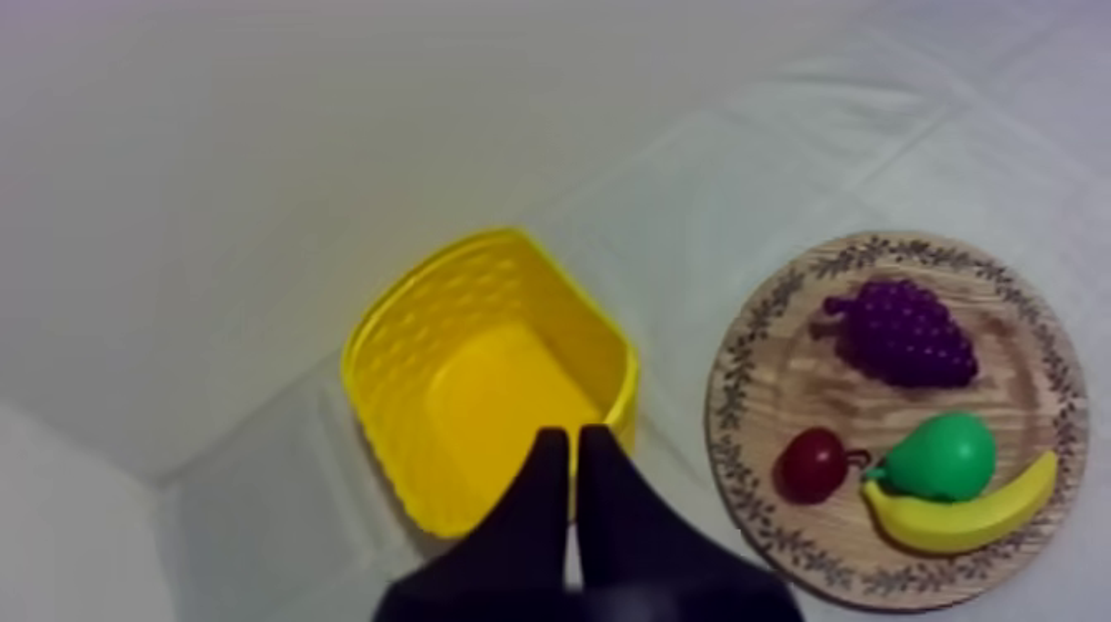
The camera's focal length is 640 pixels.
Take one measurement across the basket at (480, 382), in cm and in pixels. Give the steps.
Physical size ≈ 19.8 cm
Edge pixels: (365, 436), (606, 315)
Apparent size = √((606 - 365)² + (436 - 315)²) = 270 px
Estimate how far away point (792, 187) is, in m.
0.595
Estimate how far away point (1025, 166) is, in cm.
51.8
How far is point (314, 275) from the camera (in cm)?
59.5
